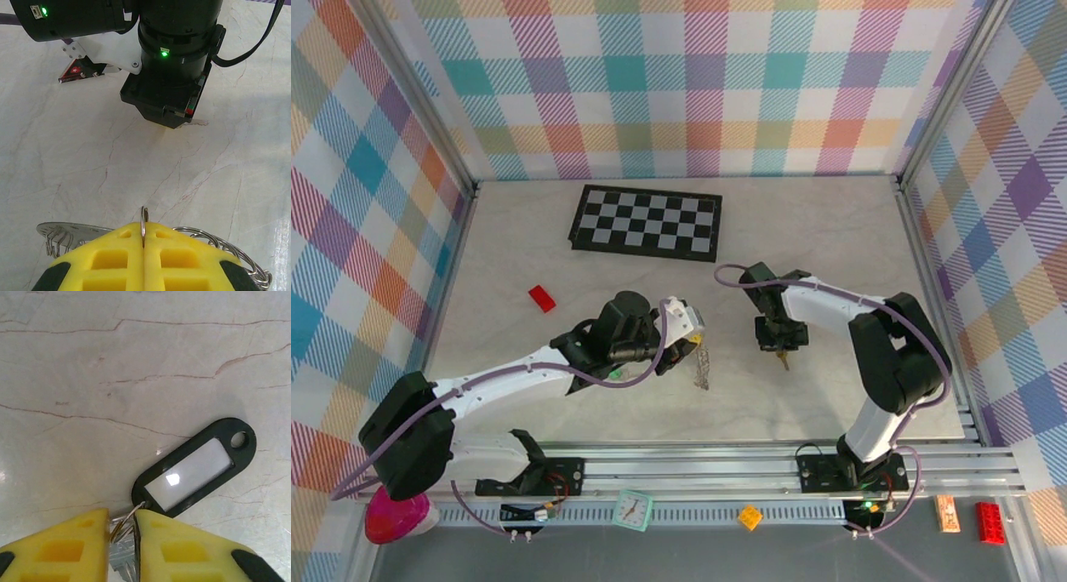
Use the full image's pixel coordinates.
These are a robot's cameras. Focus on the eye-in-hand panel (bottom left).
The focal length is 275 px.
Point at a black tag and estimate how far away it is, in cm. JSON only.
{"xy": [194, 471], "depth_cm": 9.7}
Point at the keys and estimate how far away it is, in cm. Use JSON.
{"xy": [121, 553], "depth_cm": 10.5}
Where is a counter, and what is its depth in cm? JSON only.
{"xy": [108, 356], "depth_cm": 7.9}
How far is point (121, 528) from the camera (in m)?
0.100
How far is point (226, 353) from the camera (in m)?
0.085
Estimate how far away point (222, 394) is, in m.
0.089
